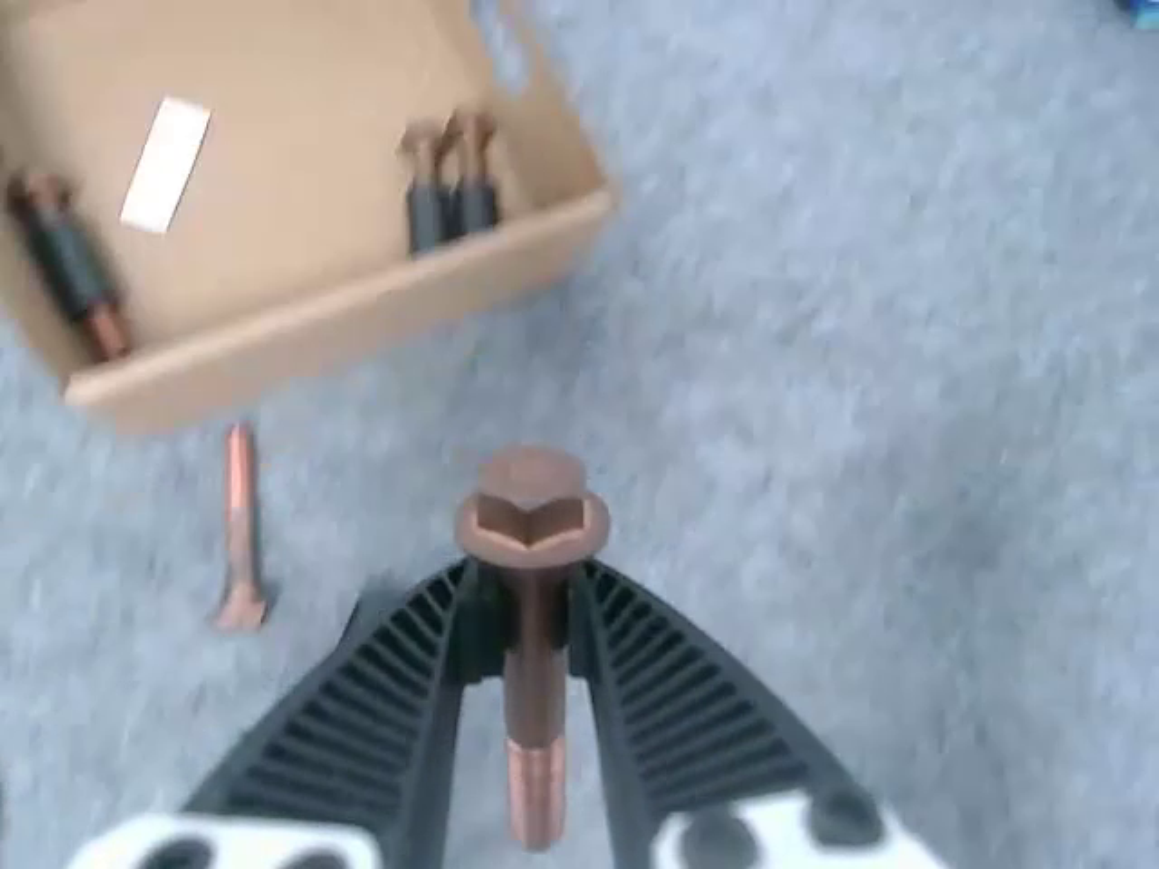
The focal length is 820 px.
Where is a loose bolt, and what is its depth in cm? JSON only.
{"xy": [239, 525], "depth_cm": 29.9}
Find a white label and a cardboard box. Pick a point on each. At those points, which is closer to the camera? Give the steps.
White label: pixel (165, 142), depth ≈ 32.1 cm
Cardboard box: pixel (343, 312), depth ≈ 26.3 cm
Compare the depths: 26.3 < 32.1
Closer: cardboard box
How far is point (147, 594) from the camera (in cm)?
29.0
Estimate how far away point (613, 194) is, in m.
0.29
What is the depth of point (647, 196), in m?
0.37
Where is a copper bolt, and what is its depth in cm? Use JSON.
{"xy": [529, 529], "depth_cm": 11.9}
